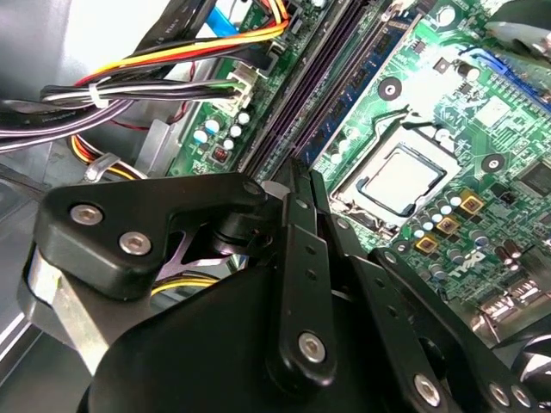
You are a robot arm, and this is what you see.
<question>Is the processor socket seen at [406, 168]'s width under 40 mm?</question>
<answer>nope</answer>
